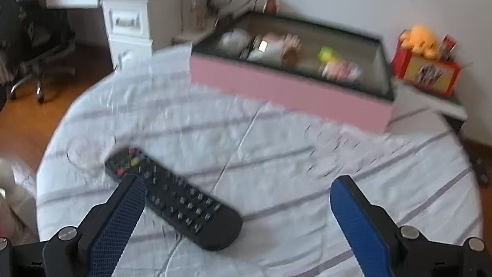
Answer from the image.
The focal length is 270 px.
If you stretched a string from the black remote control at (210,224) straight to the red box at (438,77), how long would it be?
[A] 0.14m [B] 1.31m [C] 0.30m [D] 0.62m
[B]

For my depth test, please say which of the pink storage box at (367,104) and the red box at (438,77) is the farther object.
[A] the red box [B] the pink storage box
[A]

